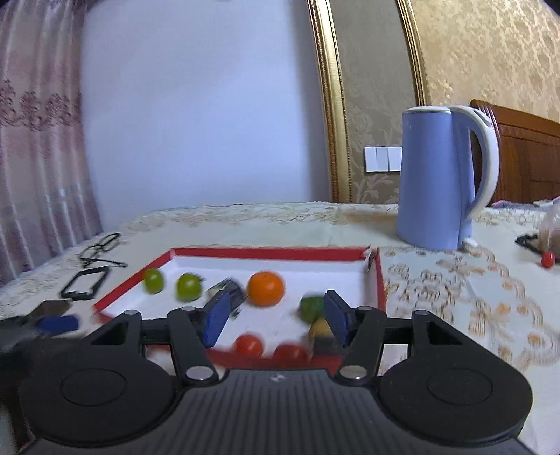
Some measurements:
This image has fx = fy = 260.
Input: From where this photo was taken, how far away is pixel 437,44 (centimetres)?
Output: 70.4 centimetres
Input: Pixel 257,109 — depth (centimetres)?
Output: 95.2 centimetres
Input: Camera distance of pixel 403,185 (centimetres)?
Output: 40.8 centimetres
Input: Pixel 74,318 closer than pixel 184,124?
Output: Yep
